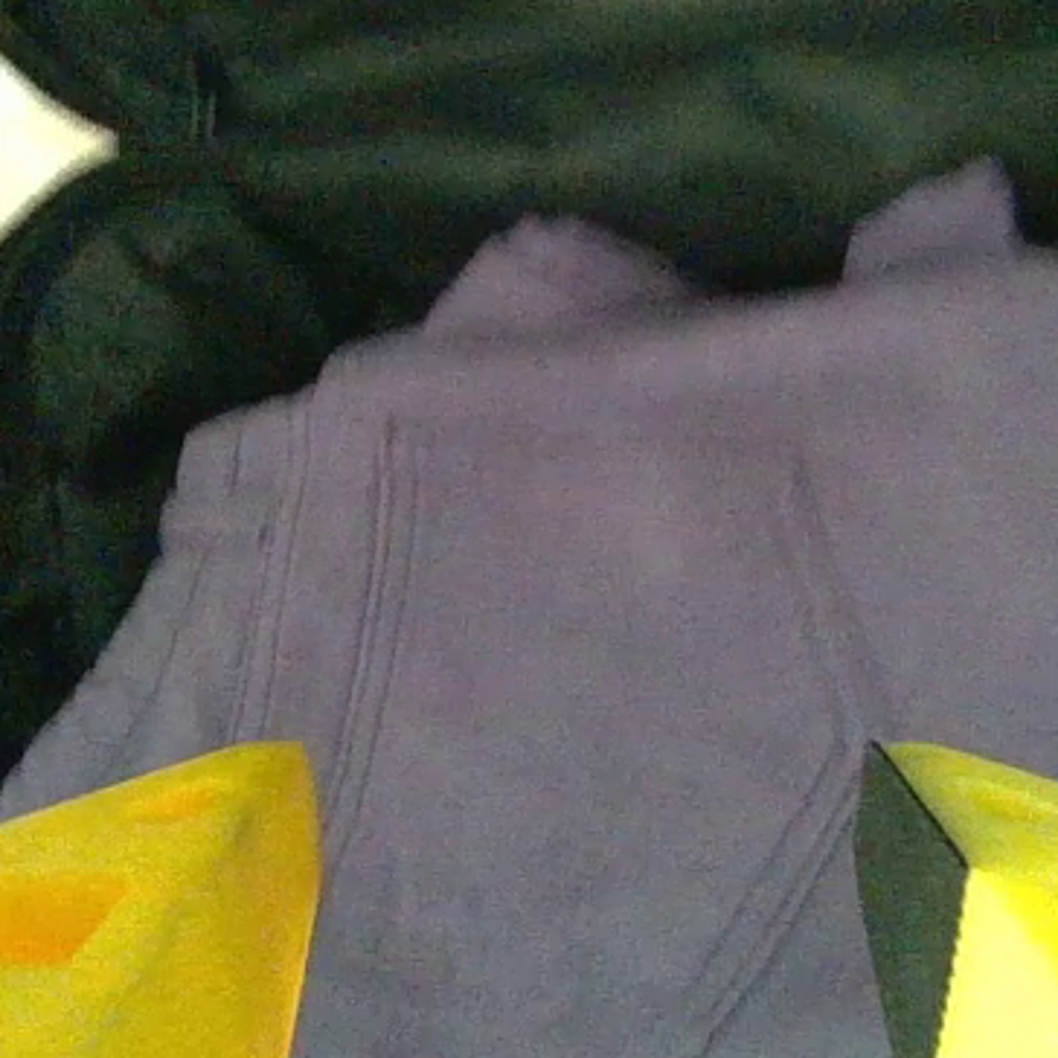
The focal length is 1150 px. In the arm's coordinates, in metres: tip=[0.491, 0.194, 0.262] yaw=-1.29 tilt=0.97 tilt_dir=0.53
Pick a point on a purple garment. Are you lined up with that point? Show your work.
Purple garment: pixel (669, 600)
Where the gripper would land if it went straight down: (854, 881)
Error right in the picture ~ -0.033 m
Error up in the picture ~ 0.058 m
Picture right, in the arm's axes = (cos(yaw), sin(yaw)) = (cos(-1.29), sin(-1.29)) = (0.277, -0.961)
Picture up, in the arm's axes = (-sin(yaw), cos(yaw)) = (0.961, 0.277)
Move = error right * picture right + error up * picture up = -0.033 * (0.277, -0.961) + 0.058 * (0.961, 0.277) = (0.047, 0.048) m
New position = tip + move = (0.491, 0.194) + (0.047, 0.048) = (0.538, 0.242) m
Distance to move = sqrt(0.047**2 + 0.048**2) = 0.067 m
Lined up (within 0.02 m)? 0.067 >= 0.02, so no
